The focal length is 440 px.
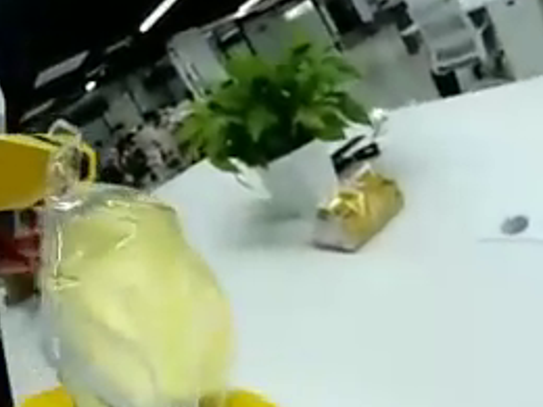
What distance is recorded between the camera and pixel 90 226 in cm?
10.1

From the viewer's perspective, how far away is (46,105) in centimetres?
524.8

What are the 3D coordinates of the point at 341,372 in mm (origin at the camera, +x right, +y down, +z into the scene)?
(79, 169, 426)

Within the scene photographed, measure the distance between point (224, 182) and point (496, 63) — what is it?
8.214 feet

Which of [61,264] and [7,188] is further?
[7,188]

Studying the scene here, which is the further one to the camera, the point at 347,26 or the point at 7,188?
the point at 347,26

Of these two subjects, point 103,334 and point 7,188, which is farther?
point 7,188

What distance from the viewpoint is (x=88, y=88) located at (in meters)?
5.181

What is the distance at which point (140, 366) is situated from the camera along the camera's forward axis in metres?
0.083

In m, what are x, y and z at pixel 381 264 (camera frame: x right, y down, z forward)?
(0.151, 0.080, 0.584)

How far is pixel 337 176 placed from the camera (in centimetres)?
95.8

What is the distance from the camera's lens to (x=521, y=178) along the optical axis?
0.585m

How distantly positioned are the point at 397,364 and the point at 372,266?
20.0cm

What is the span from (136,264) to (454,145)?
0.837m

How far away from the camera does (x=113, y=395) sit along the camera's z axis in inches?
3.08

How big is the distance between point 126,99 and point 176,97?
64.9cm

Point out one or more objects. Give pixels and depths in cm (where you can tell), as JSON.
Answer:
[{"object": "clear bag", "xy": [126, 324]}, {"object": "potted plant", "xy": [278, 115], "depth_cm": 77.0}, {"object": "small gold packet", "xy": [360, 205], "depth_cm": 65.0}]

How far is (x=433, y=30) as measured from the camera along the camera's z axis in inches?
121.29
